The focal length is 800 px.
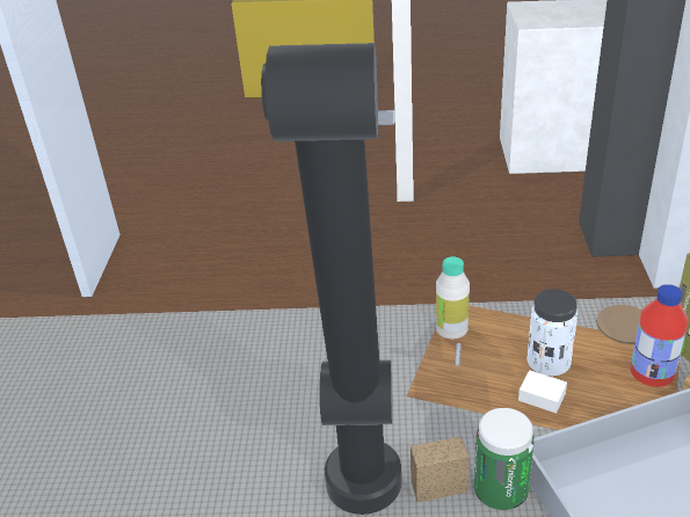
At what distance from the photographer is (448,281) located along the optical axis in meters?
1.151

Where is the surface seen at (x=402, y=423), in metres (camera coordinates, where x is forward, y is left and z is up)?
(1.078, -0.078, -0.221)

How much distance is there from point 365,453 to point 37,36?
1.769 metres

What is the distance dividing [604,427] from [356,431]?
333mm

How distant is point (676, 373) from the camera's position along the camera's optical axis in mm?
1114

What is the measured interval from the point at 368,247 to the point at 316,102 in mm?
179

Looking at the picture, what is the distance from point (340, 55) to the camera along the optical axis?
1.884ft

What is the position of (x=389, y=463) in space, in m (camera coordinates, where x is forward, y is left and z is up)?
(0.983, -0.054, -0.249)

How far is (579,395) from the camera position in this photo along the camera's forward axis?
1094 mm

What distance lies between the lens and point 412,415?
108.8cm

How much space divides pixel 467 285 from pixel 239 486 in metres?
0.420

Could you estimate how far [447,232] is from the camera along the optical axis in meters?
2.746

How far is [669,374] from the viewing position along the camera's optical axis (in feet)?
3.564

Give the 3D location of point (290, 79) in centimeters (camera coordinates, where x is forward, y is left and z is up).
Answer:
(57.0, 3.8, 12.7)

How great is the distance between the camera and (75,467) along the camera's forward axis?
1.059m

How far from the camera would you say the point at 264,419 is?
110.2cm
